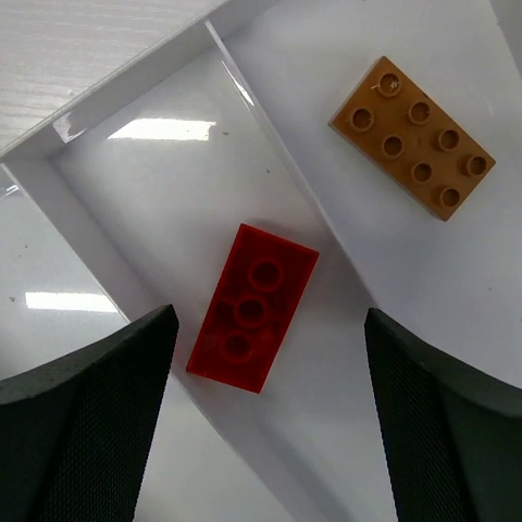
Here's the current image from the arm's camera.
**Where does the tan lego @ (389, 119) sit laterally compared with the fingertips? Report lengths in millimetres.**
44 mm to the right or so.

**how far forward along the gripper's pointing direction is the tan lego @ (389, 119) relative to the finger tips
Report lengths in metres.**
0.062 m along the approach axis.

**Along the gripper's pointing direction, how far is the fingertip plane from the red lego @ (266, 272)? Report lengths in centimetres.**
1.8 cm along the approach axis.

